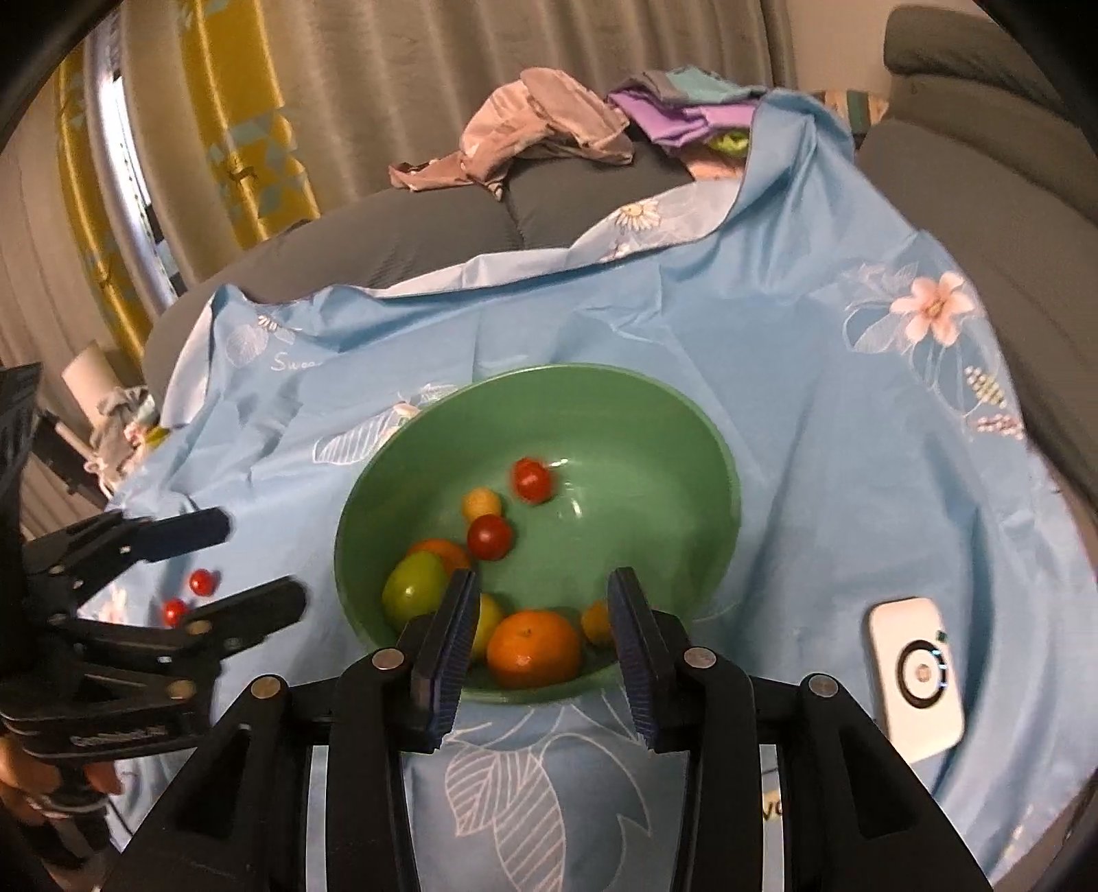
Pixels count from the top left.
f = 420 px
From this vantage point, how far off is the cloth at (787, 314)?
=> The depth is 424 millimetres.
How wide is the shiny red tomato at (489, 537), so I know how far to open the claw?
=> It's about 29 millimetres across.
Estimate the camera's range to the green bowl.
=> Its depth is about 262 millimetres.
